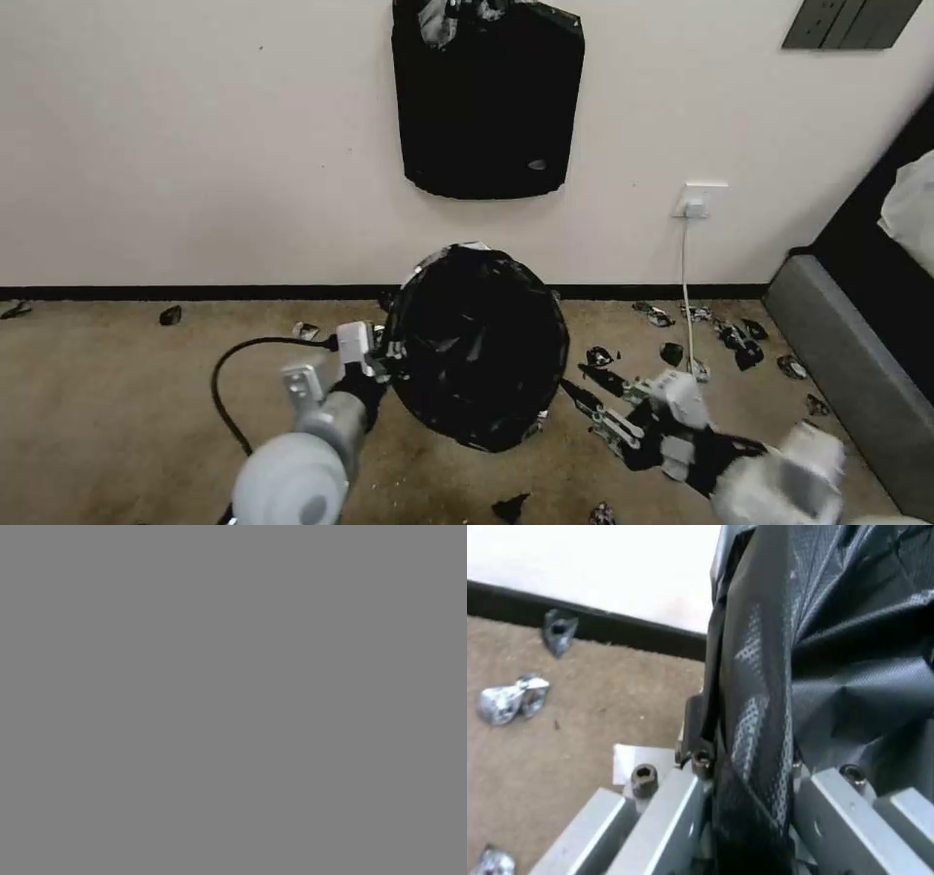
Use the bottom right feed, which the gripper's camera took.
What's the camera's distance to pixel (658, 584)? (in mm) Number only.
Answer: 494
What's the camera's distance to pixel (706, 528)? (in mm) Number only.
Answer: 433
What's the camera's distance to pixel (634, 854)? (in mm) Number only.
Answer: 70
